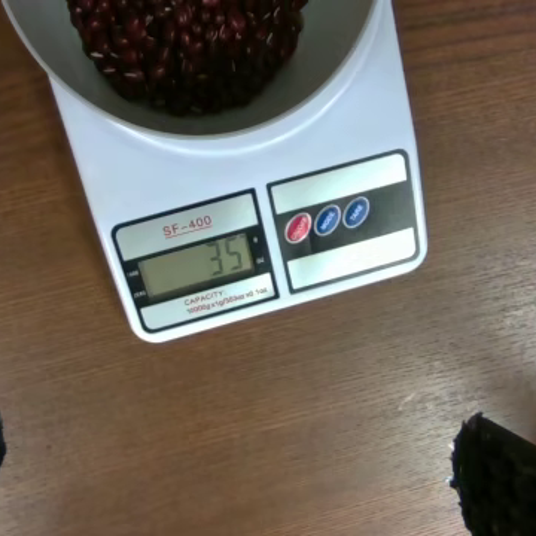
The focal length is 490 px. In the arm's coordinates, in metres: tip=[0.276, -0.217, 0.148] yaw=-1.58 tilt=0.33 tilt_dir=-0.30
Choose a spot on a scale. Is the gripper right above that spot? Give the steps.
Scale: pixel (258, 215)
Where the gripper would land: (206, 297)
Offset right in the picture ≈ 0.024 m
Offset up in the picture ≈ 0.040 m
Picture right, in the arm's axes = (cos(yaw), sin(yaw)) = (cos(-1.58), sin(-1.58)) = (-0.009, -1.000)
Picture up, in the arm's axes = (-sin(yaw), cos(yaw)) = (1.000, -0.009)
Move = offset right * picture right + offset up * picture up = 0.024 * (-0.009, -1.000) + 0.040 * (1.000, -0.009) = (0.040, -0.024) m
Goal = tip + move = (0.276, -0.217) + (0.040, -0.024) = (0.316, -0.241) m
Length of the move = sqrt(0.040^2 + (-0.024)^2) = 0.047 m
Lined up (within 0.02 m)? 0.047 >= 0.02, so no
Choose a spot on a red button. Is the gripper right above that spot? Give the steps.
Red button: pixel (301, 222)
Where the gripper would land: (206, 297)
Offset right in the picture ≈ 0.045 m
Offset up in the picture ≈ 0.036 m
Picture right, in the arm's axes = (cos(yaw), sin(yaw)) = (cos(-1.58), sin(-1.58)) = (-0.009, -1.000)
Picture up, in the arm's axes = (-sin(yaw), cos(yaw)) = (1.000, -0.009)
Move = offset right * picture right + offset up * picture up = 0.045 * (-0.009, -1.000) + 0.036 * (1.000, -0.009) = (0.036, -0.045) m
Goal = tip + move = (0.276, -0.217) + (0.036, -0.045) = (0.312, -0.262) m
Length of the move = sqrt(0.036^2 + (-0.045)^2) = 0.058 m
Lined up (within 0.02 m)? 0.058 >= 0.02, so no
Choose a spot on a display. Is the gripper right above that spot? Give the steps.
Display: pixel (218, 259)
Where the gripper would land: (206, 297)
Offset right in the picture ≈ 0.006 m
Offset up in the picture ≈ 0.019 m
Picture right, in the arm's axes = (cos(yaw), sin(yaw)) = (cos(-1.58), sin(-1.58)) = (-0.009, -1.000)
Picture up, in the arm's axes = (-sin(yaw), cos(yaw)) = (1.000, -0.009)
Move = offset right * picture right + offset up * picture up = 0.006 * (-0.009, -1.000) + 0.019 * (1.000, -0.009) = (0.019, -0.006) m
Goal = tip + move = (0.276, -0.217) + (0.019, -0.006) = (0.295, -0.223) m
Length of the move = sqrt(0.019^2 + (-0.006)^2) = 0.01992 m
Lined up (within 0.02 m)? 0.01992 < 0.02, so yes
